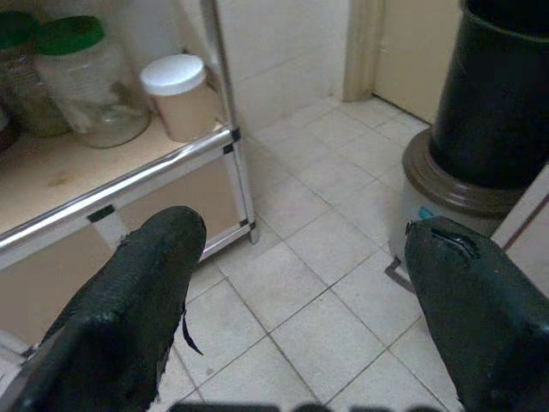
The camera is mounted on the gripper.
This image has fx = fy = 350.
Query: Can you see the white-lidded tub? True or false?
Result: true
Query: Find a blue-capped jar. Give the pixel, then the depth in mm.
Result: no blue-capped jar in this image
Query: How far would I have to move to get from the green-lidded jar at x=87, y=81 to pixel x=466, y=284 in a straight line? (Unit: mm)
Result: 675
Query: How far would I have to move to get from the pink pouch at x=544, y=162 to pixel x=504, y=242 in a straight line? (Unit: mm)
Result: not in frame
